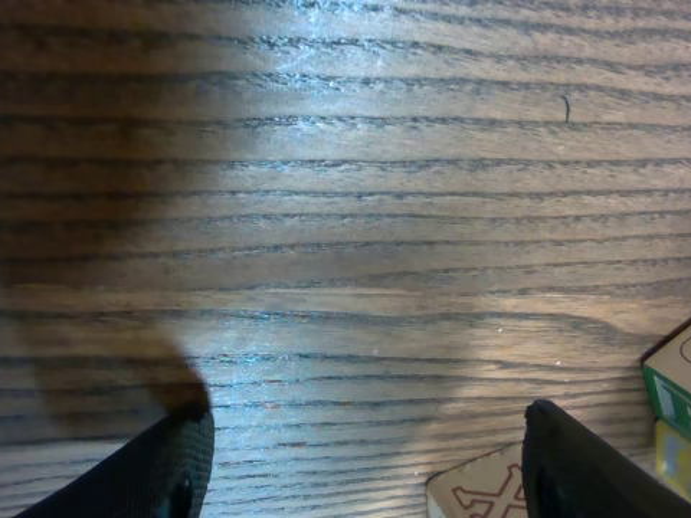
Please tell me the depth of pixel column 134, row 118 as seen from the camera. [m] Approximately 0.073 m.
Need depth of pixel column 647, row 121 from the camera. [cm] Approximately 10.4 cm.
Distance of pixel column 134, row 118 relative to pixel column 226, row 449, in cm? Approximately 7.0 cm.
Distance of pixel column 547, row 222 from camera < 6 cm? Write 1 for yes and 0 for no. 0
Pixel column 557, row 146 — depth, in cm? Approximately 9.9 cm.
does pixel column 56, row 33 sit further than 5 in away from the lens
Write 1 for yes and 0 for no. 0
